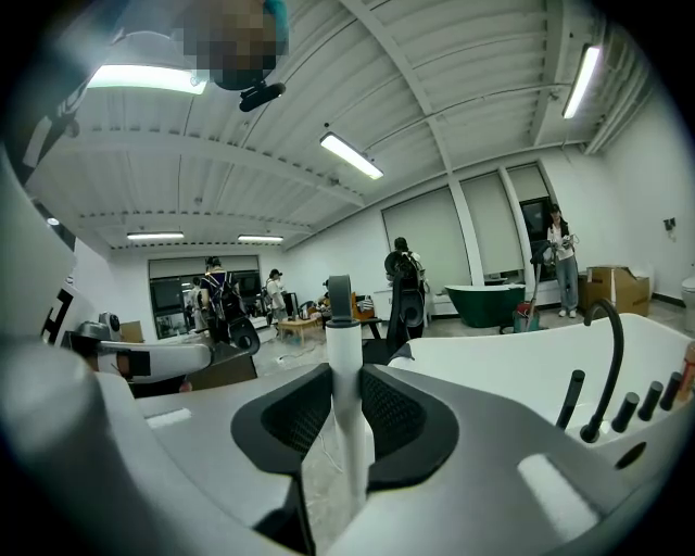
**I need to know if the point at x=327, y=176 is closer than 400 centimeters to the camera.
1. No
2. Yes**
2

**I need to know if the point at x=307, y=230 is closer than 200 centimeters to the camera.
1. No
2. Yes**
1

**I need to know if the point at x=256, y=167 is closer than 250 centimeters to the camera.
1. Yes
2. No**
1

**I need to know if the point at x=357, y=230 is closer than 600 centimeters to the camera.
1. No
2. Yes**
2

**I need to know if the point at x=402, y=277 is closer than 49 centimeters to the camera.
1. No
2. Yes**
1

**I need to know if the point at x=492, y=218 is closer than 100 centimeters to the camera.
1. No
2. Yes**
1

